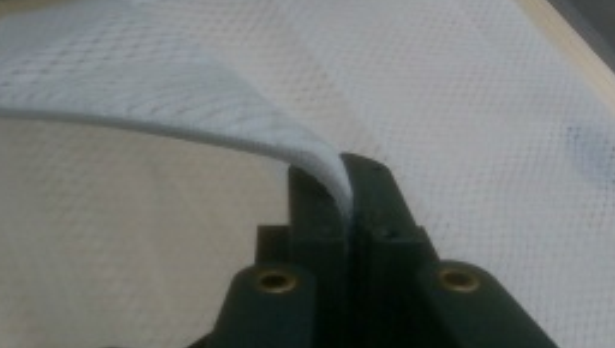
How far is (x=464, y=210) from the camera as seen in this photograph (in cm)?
28.6

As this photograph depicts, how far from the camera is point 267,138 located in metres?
0.103

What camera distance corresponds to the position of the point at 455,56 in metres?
0.339

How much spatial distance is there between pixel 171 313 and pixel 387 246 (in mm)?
157

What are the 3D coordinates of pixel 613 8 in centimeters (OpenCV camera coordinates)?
(90.1, -48.9, 155.5)

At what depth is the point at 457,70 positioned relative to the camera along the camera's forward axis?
13.14 inches

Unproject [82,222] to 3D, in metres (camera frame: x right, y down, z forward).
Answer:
(-0.095, 0.020, 0.217)

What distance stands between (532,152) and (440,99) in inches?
2.56

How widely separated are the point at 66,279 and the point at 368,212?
16.3 centimetres

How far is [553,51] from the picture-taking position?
37.4cm

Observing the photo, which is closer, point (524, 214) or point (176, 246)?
point (176, 246)

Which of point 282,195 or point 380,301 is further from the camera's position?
point 282,195

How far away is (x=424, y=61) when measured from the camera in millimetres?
328

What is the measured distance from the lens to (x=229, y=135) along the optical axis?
0.349 ft

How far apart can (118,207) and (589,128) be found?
299mm

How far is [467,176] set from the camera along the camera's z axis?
0.976 ft

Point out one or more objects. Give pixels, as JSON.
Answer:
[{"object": "mesh bag", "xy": [524, 114]}]

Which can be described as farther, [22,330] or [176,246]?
[176,246]
